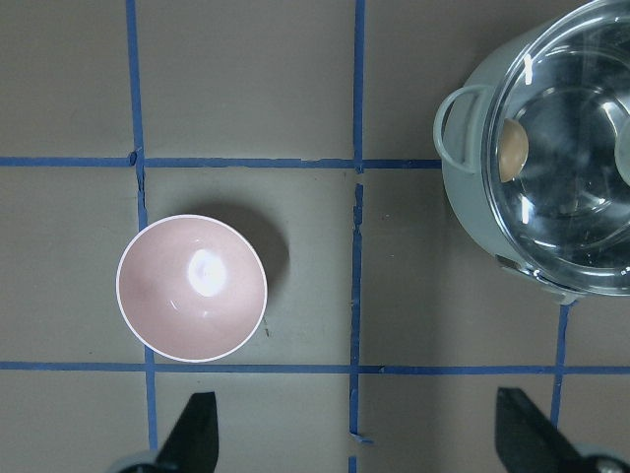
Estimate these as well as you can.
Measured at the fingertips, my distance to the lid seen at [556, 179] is 0.402 m.
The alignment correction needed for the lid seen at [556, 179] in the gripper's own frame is 0.230 m to the right and 0.082 m up.
